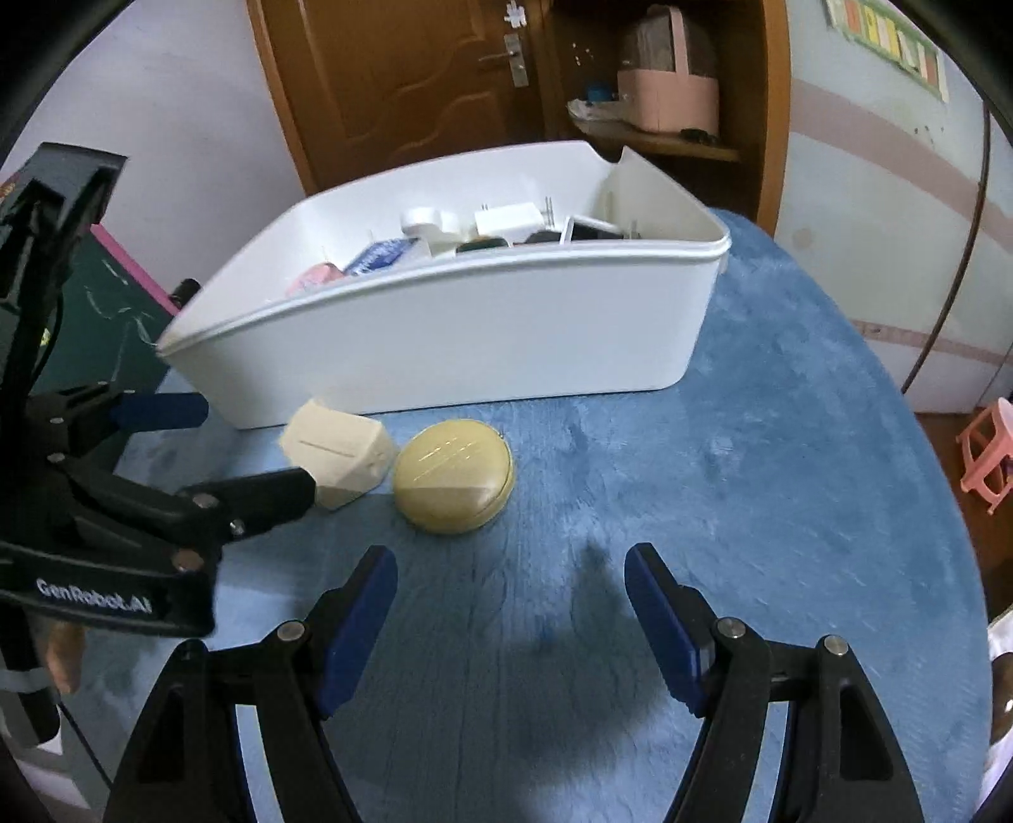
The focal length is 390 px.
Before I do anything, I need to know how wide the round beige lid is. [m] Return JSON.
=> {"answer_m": 0.051}
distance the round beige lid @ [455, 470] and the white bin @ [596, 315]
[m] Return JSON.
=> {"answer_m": 0.083}
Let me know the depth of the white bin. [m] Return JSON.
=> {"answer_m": 0.146}
